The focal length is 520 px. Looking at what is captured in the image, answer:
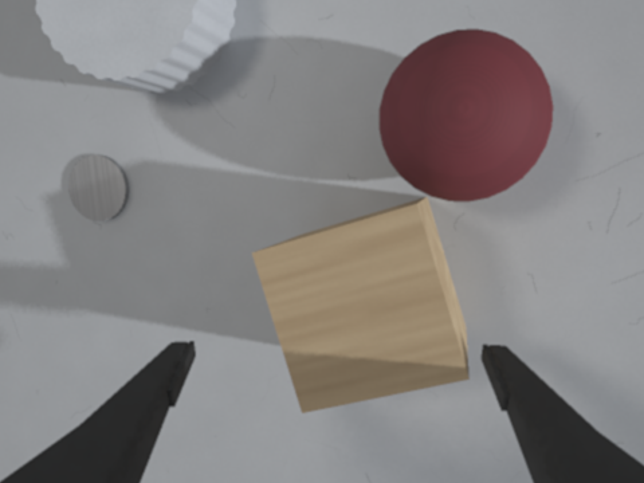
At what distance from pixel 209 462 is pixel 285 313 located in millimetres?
85

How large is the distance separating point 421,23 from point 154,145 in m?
0.09

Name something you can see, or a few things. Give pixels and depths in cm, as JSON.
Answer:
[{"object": "ball", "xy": [466, 116], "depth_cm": 10.4}, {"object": "coin", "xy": [98, 188], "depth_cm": 17.1}, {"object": "cube", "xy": [365, 307], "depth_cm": 11.4}]

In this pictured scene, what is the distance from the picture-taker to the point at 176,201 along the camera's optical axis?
0.17 m

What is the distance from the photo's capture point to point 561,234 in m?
0.14

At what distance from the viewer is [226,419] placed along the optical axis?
0.563ft

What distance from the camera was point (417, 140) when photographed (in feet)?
0.36

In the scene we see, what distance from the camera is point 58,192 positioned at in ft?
0.58

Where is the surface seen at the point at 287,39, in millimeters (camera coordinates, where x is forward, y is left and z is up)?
(151, 10, 59)

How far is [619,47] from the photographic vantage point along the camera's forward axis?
5.11 inches

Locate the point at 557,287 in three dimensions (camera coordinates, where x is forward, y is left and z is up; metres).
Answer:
(0.141, -0.064, -0.013)

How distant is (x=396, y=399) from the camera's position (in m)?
0.16

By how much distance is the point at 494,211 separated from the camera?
0.14 metres

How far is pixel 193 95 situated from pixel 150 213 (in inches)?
1.59
